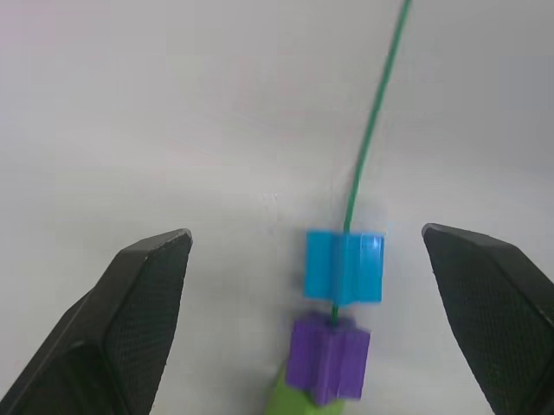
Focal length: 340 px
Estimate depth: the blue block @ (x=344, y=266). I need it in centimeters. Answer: About 12.9 cm.
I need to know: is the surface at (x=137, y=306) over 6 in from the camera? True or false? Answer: False.
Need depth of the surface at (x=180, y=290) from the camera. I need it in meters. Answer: About 0.093 m.
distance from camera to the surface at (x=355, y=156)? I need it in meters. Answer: About 0.152 m.
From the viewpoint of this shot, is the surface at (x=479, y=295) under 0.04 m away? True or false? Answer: False.
